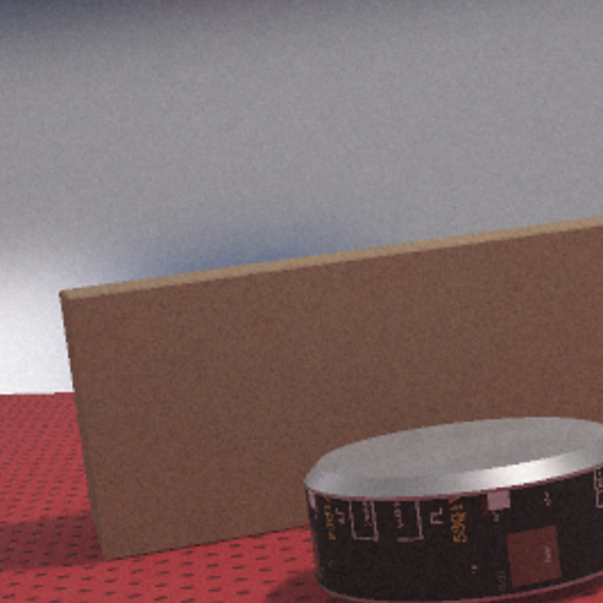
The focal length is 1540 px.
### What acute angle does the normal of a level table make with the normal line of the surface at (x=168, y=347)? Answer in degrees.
90 deg

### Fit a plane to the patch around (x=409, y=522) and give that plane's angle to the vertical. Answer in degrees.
0 deg

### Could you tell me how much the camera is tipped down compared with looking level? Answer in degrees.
4 deg

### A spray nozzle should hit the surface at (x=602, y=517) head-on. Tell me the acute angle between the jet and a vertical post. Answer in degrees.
90 deg

